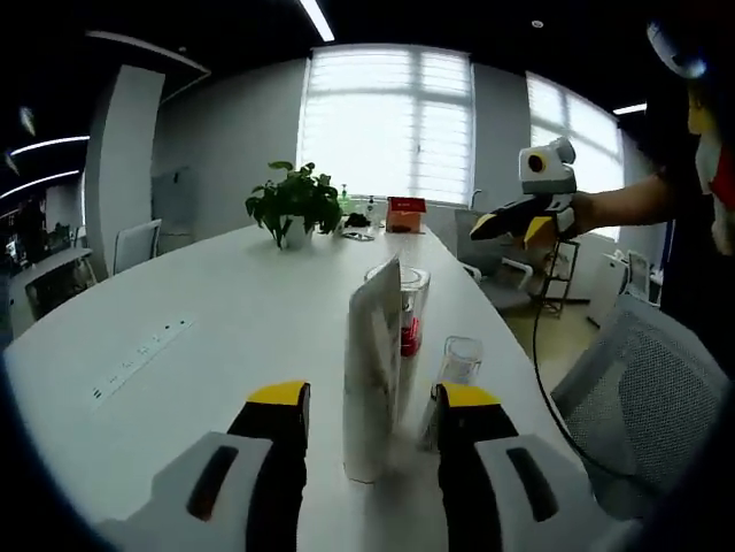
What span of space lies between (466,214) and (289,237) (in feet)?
4.252

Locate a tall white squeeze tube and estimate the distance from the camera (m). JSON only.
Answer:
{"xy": [372, 368], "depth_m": 0.086}

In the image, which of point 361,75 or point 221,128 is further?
point 221,128

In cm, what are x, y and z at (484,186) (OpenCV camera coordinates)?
(111.5, -88.6, 214.6)

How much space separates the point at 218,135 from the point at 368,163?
6.127ft

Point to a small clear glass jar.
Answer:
(461, 362)

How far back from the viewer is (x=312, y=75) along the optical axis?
75.73 inches

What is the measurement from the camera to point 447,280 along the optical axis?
2.133 ft

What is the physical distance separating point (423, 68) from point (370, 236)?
2175 millimetres

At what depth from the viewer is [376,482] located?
6.00 inches

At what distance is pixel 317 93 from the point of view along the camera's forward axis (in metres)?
2.002

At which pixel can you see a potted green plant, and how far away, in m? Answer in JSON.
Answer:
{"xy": [293, 208], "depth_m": 0.774}

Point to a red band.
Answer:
(410, 339)

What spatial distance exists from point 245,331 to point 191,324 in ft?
0.389

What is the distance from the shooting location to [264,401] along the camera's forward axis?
8.2 cm

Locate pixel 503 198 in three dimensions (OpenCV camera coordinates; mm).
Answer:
(1348, -792, 2162)

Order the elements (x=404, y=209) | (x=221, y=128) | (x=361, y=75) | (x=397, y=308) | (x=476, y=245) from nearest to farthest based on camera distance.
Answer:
1. (x=397, y=308)
2. (x=404, y=209)
3. (x=476, y=245)
4. (x=361, y=75)
5. (x=221, y=128)

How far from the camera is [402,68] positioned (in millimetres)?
1852

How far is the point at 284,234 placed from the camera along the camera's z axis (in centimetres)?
85.0

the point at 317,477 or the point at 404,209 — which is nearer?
the point at 317,477

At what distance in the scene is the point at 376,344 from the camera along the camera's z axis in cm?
8.4
